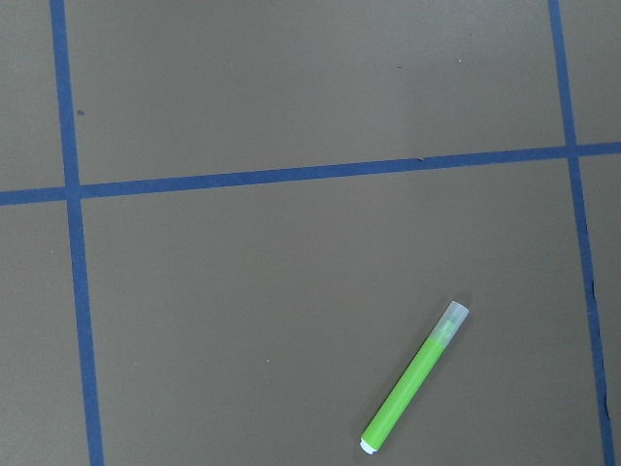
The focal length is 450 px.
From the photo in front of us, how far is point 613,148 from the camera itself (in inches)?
15.29

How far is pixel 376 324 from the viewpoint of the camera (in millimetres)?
357

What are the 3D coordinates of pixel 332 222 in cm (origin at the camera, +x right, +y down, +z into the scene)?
(1.7, -1.0, 35.7)

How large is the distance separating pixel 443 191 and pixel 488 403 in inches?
6.92

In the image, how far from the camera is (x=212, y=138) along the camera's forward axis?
348mm

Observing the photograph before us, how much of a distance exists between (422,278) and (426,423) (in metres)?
0.116

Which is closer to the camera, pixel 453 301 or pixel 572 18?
pixel 453 301

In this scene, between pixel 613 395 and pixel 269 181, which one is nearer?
pixel 269 181

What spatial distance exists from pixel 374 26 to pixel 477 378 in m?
0.298

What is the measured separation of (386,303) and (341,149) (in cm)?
12.8

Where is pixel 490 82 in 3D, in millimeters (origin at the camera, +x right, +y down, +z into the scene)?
(151, -128, 377)

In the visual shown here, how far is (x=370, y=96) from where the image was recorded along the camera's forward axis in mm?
365

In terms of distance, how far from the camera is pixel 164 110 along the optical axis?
0.345m

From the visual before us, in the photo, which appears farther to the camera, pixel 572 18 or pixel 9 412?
pixel 572 18

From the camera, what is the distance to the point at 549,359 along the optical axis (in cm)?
37.3

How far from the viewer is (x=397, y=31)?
370 mm

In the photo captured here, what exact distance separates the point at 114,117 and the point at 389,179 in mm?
217

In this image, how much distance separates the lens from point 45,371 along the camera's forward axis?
327mm

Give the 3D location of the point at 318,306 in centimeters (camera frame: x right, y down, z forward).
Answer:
(0.6, 5.6, 35.3)

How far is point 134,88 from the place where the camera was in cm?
34.3

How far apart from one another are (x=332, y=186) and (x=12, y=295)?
0.822ft
